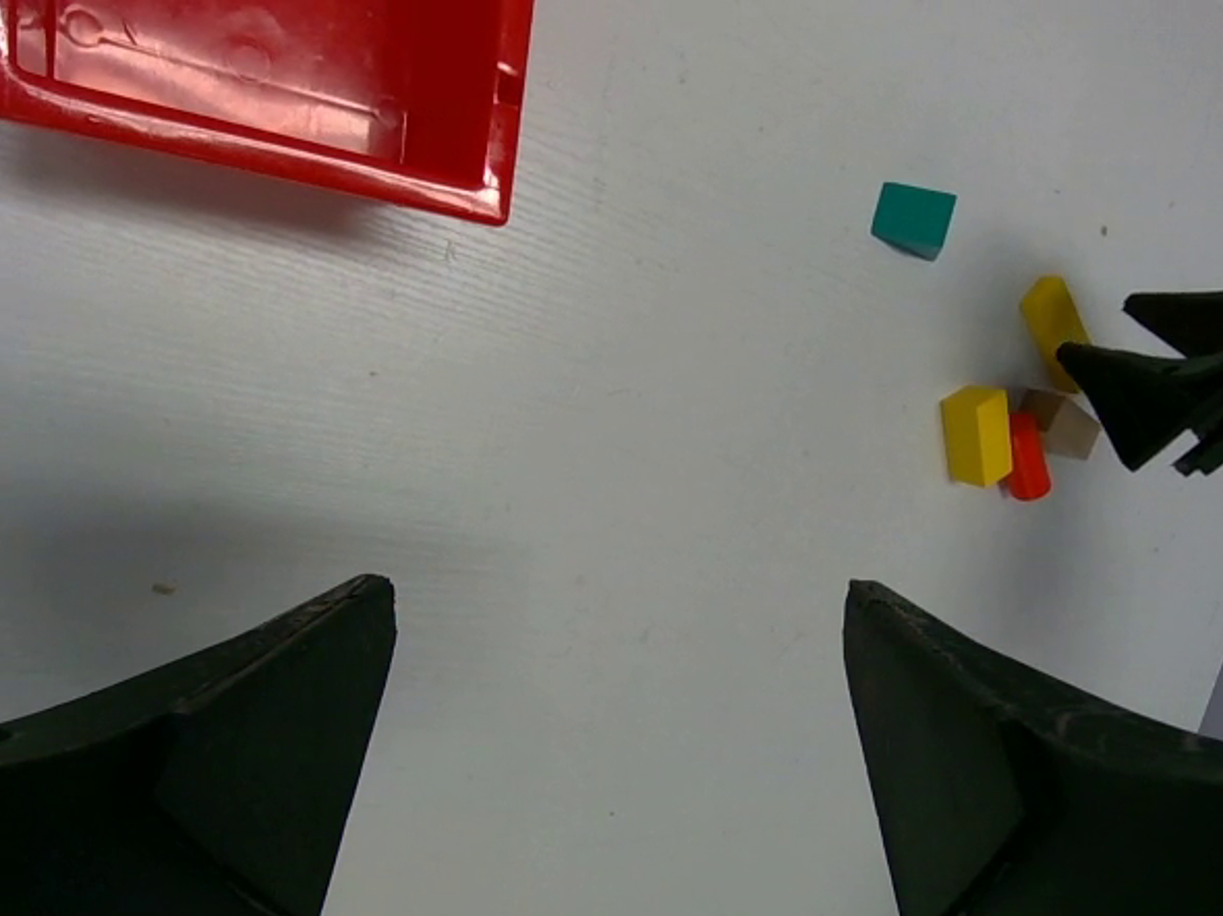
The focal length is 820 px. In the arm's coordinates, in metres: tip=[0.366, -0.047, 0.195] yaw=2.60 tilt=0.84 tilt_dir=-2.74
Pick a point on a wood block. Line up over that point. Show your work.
Wood block: pixel (1070, 434)
Where the gripper would land: (362, 454)
Gap right in the image: about 0.401 m
Gap up in the image: about -0.020 m (measured in the arm's xy plane; from this camera angle, the point appears above the landing spot)
Image right, in the arm's axes = (cos(yaw), sin(yaw)) = (cos(2.60), sin(2.60)) = (-0.857, 0.516)
Image up, in the arm's axes = (-sin(yaw), cos(yaw)) = (-0.516, -0.857)
Move = gap right * image right + gap up * image up = 0.401 * (-0.857, 0.516) + (-0.020) * (-0.516, -0.857) = (-0.333, 0.224) m
New position = tip + move = (0.366, -0.047) + (-0.333, 0.224) = (0.033, 0.177) m
Distance to move = sqrt((-0.333)^2 + 0.224^2) = 0.401 m
Lined up before moving (within 0.02 m)? 0.401 >= 0.02, so no
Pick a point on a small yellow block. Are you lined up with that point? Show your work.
Small yellow block: pixel (975, 413)
Where the gripper would land: (362, 454)
Gap right in the image: about 0.312 m
Gap up in the image: about -0.003 m
Image right, in the arm's axes = (cos(yaw), sin(yaw)) = (cos(2.60), sin(2.60)) = (-0.857, 0.516)
Image up, in the arm's axes = (-sin(yaw), cos(yaw)) = (-0.516, -0.857)
Move = gap right * image right + gap up * image up = 0.312 * (-0.857, 0.516) + (-0.003) * (-0.516, -0.857) = (-0.266, 0.164) m
New position = tip + move = (0.366, -0.047) + (-0.266, 0.164) = (0.100, 0.117) m
Distance to move = sqrt((-0.266)^2 + 0.164^2) = 0.312 m
Lined up (within 0.02 m)? 0.312 >= 0.02, so no
